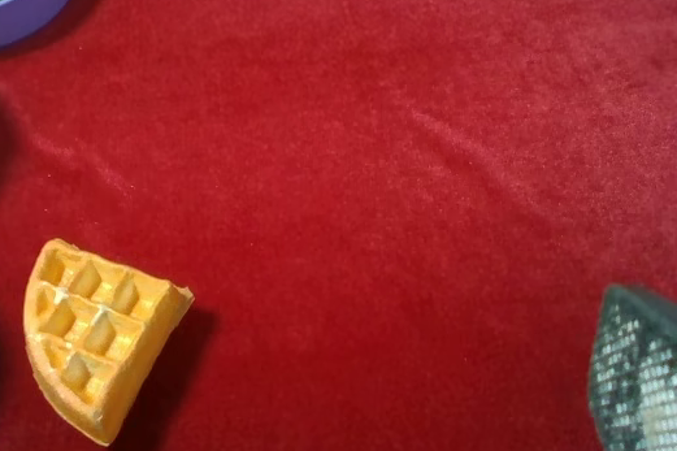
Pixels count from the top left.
The estimated depth of the orange waffle wedge seen at <100, 319> from the camera is 38 cm.
To grasp the orange waffle wedge seen at <100, 319>, the gripper must open about 7 cm.
